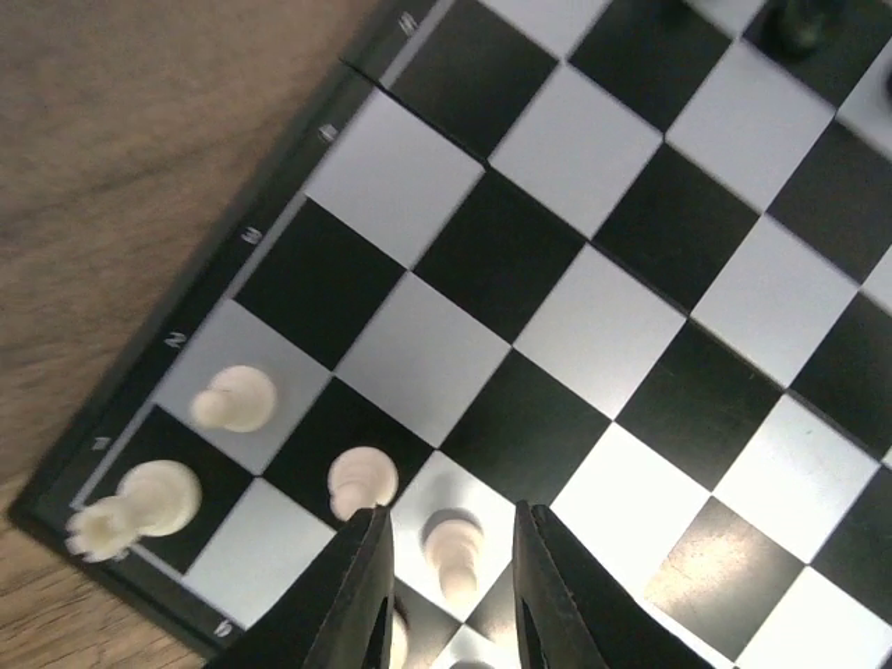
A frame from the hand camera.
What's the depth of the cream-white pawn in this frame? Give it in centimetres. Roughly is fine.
Approx. 13 cm
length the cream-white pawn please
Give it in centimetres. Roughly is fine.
Approx. 2 cm
